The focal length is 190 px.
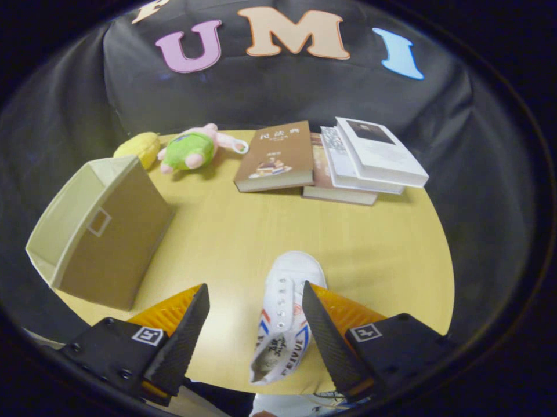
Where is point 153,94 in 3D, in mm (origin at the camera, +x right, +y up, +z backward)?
(-534, 604, -561)

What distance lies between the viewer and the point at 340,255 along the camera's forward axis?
320 mm

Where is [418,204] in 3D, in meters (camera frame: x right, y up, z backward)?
(0.357, 0.017, -0.387)

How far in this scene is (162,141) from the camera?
61.1 cm

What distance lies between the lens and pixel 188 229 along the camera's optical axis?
0.358 meters

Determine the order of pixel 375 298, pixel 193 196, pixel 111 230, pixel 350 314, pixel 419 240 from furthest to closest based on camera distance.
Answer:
pixel 193 196
pixel 419 240
pixel 375 298
pixel 111 230
pixel 350 314

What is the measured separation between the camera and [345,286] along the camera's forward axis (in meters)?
0.283

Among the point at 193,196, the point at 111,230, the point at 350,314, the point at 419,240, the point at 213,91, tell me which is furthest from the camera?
the point at 213,91

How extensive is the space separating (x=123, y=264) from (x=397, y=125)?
95.2 centimetres

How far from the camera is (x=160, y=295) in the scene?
261 millimetres

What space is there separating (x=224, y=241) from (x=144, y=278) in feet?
0.620

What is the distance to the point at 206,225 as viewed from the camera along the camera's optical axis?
36.5cm

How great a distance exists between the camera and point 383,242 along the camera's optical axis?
0.330 m

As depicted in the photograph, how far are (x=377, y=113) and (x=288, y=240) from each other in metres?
0.648

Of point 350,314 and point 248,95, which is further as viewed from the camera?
point 248,95

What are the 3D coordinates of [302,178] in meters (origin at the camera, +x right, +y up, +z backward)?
(0.048, 0.068, -0.367)

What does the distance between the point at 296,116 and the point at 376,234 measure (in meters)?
0.583

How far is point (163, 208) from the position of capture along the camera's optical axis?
1.134 feet

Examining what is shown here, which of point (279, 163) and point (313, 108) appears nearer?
point (279, 163)

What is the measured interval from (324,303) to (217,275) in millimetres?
242

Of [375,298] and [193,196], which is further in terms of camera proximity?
[193,196]

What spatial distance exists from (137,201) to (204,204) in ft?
0.518

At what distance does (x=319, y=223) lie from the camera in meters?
0.363
